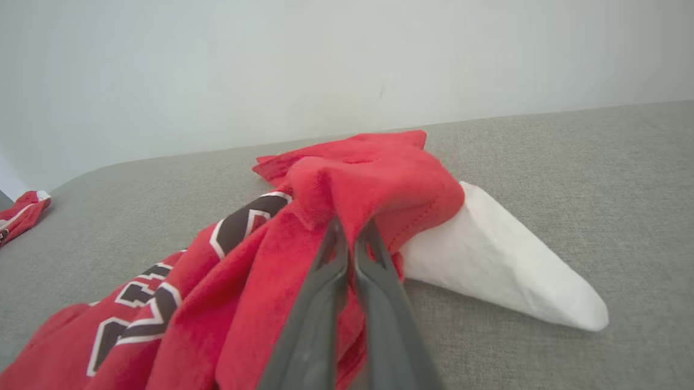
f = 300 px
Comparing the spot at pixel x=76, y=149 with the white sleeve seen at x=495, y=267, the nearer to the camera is the white sleeve seen at x=495, y=267.
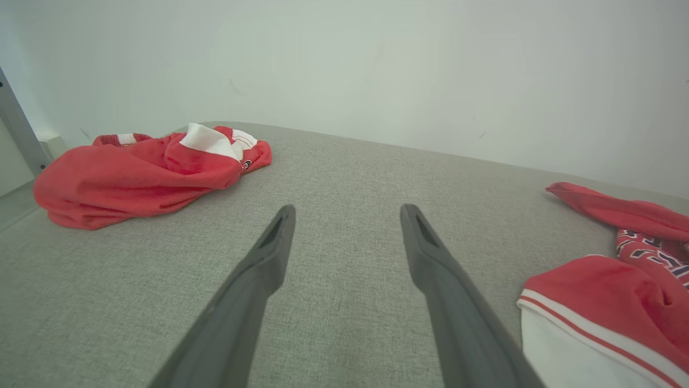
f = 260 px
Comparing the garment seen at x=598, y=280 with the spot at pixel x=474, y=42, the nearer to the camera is the garment seen at x=598, y=280.
